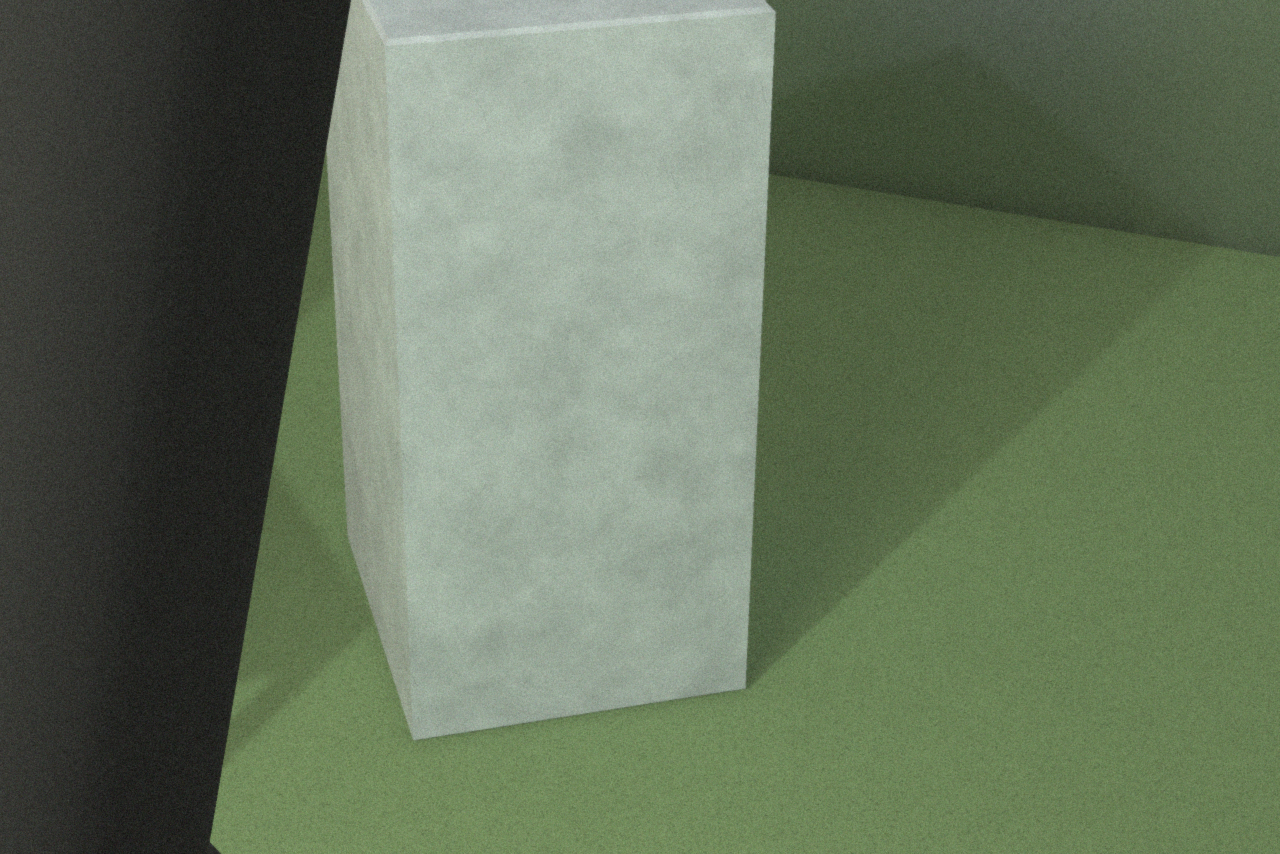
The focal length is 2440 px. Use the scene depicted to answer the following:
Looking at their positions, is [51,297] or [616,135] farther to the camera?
[616,135]

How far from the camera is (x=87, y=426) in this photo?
0.391 m

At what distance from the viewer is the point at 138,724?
428mm

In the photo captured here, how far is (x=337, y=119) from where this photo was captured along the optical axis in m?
2.172

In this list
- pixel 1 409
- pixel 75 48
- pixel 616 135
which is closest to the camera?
pixel 75 48

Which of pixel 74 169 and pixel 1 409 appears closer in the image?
pixel 74 169

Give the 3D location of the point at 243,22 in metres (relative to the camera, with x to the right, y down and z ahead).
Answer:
(-0.058, -0.060, 0.359)

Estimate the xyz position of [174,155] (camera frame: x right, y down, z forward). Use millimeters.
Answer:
(-70, -41, 367)

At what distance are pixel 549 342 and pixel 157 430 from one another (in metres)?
1.639

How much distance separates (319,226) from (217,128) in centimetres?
278.5

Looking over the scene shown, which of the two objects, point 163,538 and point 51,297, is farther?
point 163,538

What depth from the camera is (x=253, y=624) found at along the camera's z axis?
2357 millimetres

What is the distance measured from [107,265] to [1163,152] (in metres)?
2.817

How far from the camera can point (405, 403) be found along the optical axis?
202.3cm

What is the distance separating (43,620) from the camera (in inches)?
16.19

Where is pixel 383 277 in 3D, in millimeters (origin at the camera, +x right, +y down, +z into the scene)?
(-212, -124, 2020)

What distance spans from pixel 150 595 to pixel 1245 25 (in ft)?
8.941

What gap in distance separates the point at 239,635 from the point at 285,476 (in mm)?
2171

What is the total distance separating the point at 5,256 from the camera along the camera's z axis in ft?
1.247

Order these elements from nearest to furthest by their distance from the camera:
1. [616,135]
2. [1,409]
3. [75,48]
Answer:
[75,48], [1,409], [616,135]

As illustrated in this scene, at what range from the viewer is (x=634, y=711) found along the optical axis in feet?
7.367

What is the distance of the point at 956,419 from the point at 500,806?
833 mm

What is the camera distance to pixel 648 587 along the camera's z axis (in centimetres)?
218.4
